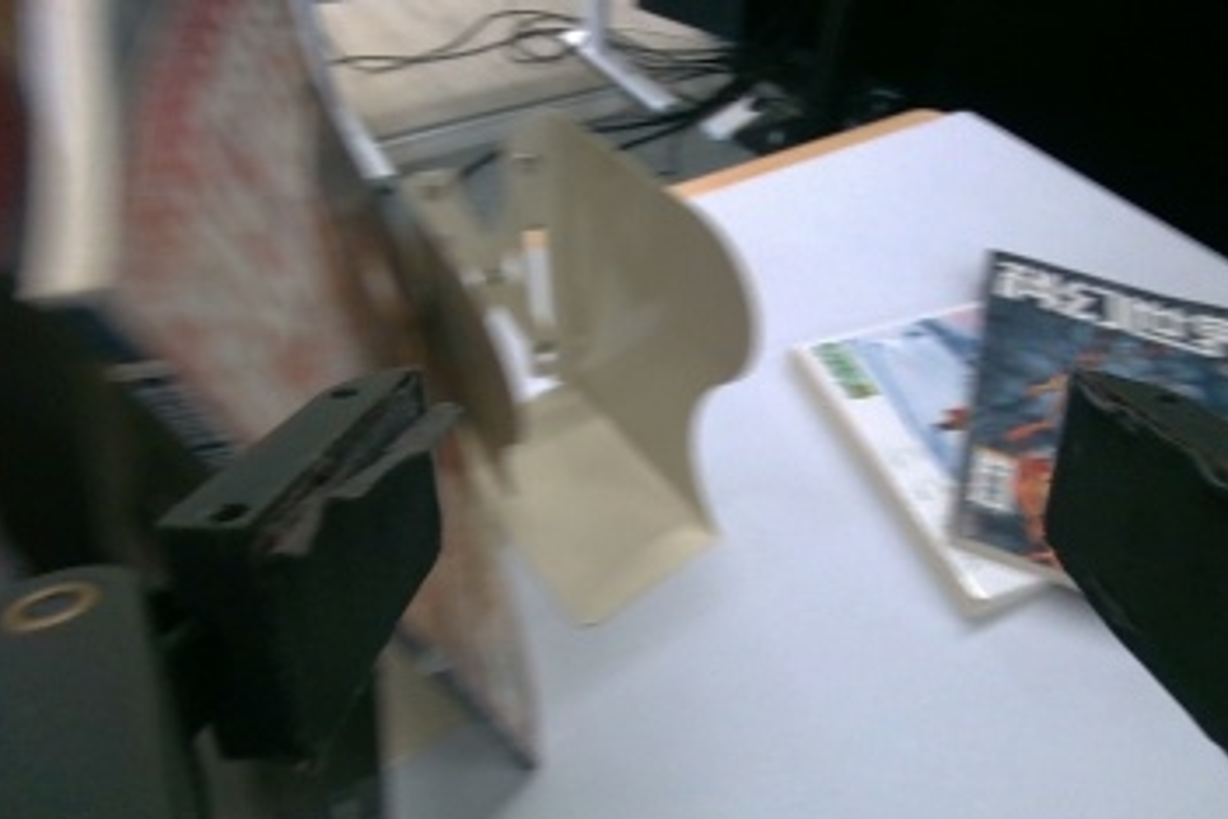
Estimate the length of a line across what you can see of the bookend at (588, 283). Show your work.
Physical size ≈ 21.9 cm
Edges: (543, 118), (667, 573)
Size in pixels = √((667 - 543)² + (573 - 118)²) = 472 px
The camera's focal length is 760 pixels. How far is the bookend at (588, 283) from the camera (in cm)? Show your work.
Depth = focal length · physical size / size in pixels = 760 · 21.9 / 472 = 35.3 cm
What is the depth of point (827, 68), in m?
1.771
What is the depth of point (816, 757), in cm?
32.3
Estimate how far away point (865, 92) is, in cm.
202.8
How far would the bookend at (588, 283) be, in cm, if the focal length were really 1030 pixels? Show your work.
Depth = focal length · physical size / size in pixels = 1030 · 21.9 / 472 = 47.8 cm
